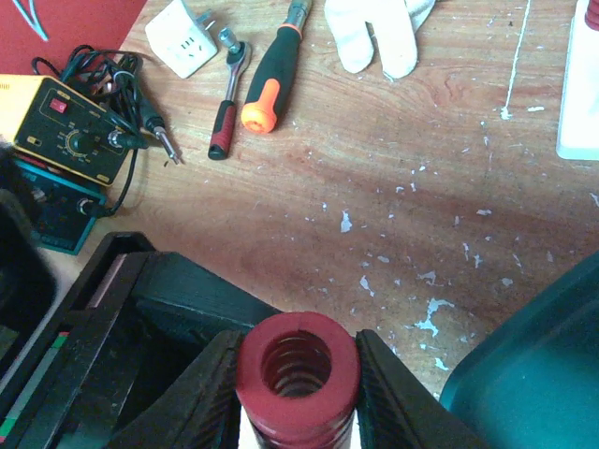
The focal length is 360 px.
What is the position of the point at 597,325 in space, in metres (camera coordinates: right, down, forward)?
(0.168, 0.058, 0.200)

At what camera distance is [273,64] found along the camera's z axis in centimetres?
34.8

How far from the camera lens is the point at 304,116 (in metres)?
0.35

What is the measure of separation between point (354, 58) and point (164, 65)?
28.6 cm

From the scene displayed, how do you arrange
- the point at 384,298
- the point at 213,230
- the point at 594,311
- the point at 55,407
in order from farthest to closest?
the point at 213,230 > the point at 384,298 > the point at 594,311 > the point at 55,407

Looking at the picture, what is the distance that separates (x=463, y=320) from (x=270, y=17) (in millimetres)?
387

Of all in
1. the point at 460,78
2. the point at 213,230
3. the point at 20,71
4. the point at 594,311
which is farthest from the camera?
the point at 20,71

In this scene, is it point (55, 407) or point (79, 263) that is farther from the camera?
point (79, 263)

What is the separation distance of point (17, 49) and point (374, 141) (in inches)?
21.07

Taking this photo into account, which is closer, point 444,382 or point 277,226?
point 444,382

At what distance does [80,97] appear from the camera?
15.52 inches

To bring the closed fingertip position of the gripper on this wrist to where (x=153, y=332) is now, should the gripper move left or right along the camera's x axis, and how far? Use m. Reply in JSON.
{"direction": "left", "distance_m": 0.047}

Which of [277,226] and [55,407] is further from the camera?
[277,226]

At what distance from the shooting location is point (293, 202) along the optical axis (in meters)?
0.32

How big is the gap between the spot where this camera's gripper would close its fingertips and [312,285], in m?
0.19

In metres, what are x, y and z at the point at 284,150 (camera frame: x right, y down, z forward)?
(-0.011, -0.069, 0.348)

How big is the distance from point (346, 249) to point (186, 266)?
185 mm

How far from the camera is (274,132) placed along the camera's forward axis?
1.184 ft

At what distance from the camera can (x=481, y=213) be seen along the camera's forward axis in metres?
0.25

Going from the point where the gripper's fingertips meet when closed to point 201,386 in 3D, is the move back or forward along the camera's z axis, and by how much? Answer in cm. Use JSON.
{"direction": "back", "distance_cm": 3.1}

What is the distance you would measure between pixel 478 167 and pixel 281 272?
172 millimetres

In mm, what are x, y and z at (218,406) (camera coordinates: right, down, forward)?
(-15, 35, 69)

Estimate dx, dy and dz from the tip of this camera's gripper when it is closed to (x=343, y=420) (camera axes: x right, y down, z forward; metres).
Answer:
(0.010, 0.012, -0.014)

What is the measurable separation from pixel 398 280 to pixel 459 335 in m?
0.05

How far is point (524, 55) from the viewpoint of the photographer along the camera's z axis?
0.27m

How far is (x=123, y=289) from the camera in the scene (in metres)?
0.11

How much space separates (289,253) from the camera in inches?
12.12
